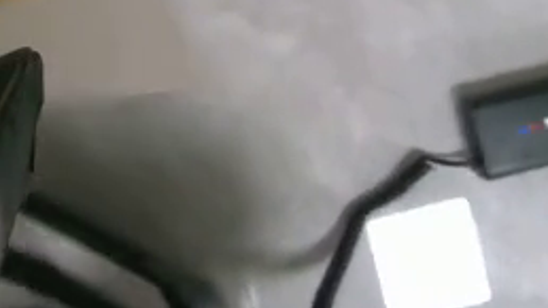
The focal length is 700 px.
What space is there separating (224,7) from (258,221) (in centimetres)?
26.4

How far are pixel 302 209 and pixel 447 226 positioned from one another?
6.83 inches

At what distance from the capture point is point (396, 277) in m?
0.86

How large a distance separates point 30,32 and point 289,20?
0.31m

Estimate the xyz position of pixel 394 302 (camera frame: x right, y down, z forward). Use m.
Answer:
(0.145, 0.178, 0.867)

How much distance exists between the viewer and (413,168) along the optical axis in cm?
84.7

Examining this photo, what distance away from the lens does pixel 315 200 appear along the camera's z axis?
0.86 metres

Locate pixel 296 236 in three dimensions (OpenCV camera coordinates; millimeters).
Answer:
(27, 99, 865)

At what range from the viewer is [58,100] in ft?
2.76

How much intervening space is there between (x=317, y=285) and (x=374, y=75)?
265 millimetres

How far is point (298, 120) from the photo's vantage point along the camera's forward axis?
0.84m

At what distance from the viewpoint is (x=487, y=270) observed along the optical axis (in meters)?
0.86

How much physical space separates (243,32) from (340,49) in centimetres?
11.9

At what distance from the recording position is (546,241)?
84.9 centimetres

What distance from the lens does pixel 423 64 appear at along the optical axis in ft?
2.73

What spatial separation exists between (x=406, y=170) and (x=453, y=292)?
157 millimetres

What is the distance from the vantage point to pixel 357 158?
84.9 cm

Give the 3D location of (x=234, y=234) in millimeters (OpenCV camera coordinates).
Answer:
(-48, 96, 866)
